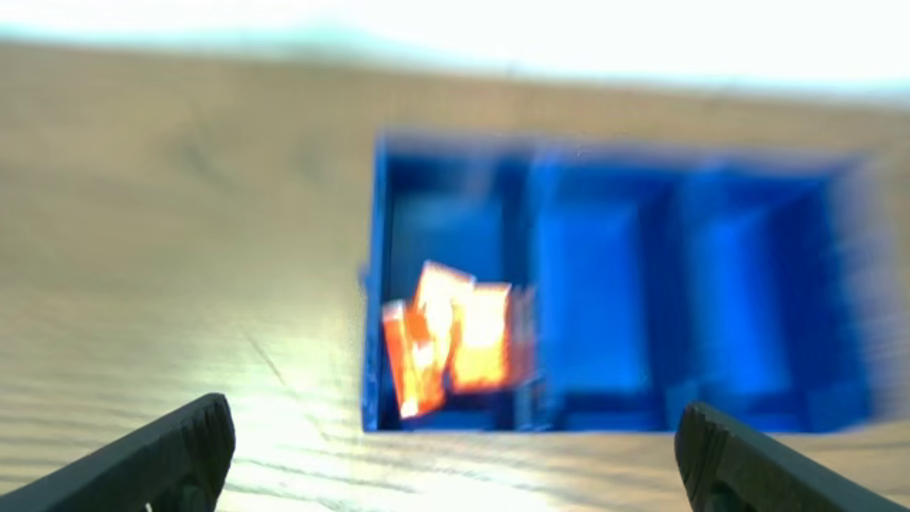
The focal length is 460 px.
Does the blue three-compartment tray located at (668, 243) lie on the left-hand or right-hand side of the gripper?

Right.

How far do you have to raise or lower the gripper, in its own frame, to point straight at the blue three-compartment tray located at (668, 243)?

Down 5.4 cm.

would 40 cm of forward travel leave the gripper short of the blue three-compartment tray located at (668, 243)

No.

